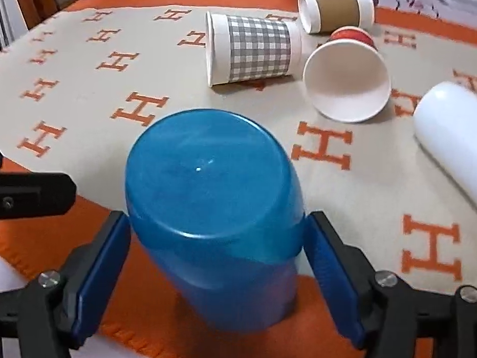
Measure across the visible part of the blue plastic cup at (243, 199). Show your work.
True size ≈ 5.7 cm
Edges: (159, 269), (291, 161)
Size in pixels = √((291 - 159)² + (269 - 161)²) = 171 px
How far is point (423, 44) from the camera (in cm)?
33.4
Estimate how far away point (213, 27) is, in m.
0.259
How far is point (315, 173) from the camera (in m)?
0.212
